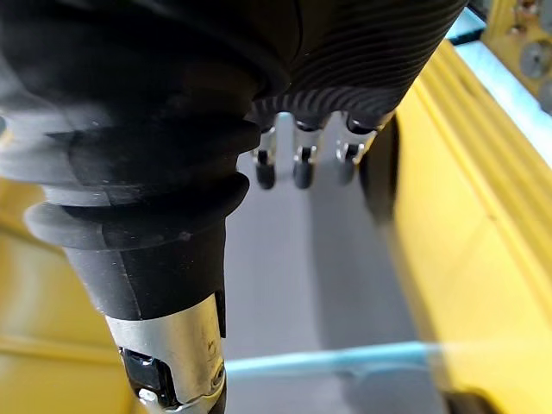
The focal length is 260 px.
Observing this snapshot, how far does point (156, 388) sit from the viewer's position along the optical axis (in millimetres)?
91

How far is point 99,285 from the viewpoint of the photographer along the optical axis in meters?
0.080

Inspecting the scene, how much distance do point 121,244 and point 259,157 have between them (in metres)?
0.120

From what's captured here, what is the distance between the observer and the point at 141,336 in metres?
0.090

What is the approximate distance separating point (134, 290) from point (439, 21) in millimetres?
121

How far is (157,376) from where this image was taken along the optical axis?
0.300ft

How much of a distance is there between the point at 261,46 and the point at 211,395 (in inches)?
4.64

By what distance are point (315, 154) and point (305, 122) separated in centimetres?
4.5

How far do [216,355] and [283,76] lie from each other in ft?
0.345

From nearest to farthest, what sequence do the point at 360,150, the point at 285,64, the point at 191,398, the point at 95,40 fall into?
the point at 95,40 < the point at 285,64 < the point at 191,398 < the point at 360,150

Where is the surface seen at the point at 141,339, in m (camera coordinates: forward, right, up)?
(0.090, -0.044, -0.042)

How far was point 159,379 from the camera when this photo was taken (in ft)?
0.300

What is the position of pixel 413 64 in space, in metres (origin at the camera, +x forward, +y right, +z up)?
(0.089, 0.049, 0.052)

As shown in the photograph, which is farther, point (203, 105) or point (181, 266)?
point (181, 266)

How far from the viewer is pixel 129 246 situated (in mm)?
68

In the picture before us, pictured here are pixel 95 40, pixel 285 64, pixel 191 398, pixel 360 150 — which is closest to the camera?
pixel 95 40

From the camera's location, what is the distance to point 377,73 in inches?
3.63

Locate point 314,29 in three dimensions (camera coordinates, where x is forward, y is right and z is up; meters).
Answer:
(0.066, 0.011, 0.048)

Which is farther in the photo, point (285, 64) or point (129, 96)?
point (285, 64)

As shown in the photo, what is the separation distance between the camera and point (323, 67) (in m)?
0.086

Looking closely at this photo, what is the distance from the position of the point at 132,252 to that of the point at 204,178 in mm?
30

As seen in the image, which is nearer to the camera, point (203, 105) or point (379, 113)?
point (203, 105)

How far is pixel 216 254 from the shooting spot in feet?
0.289
